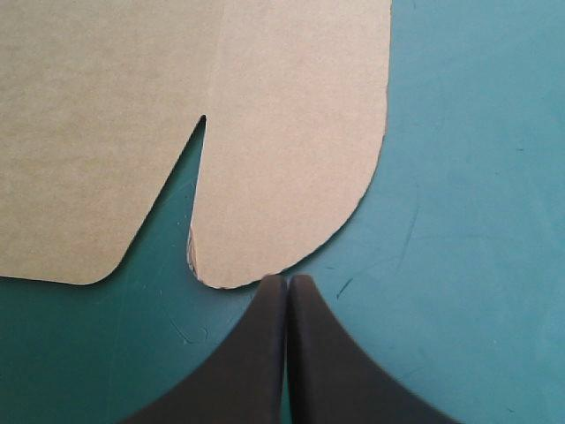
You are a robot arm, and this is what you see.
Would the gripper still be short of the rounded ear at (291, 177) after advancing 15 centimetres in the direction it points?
Nope.
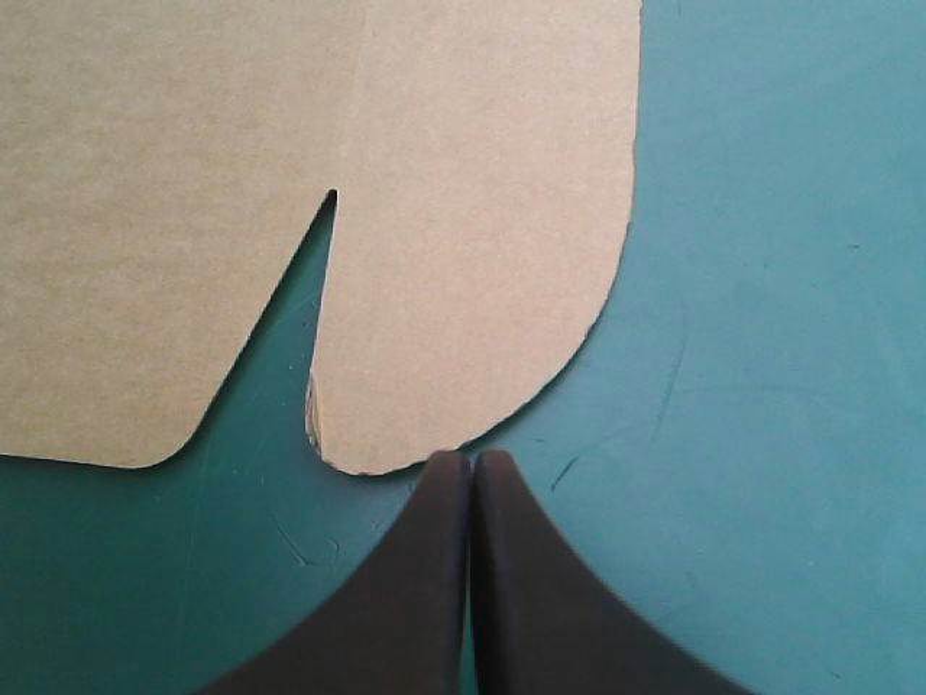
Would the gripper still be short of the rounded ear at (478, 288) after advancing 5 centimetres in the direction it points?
Yep.
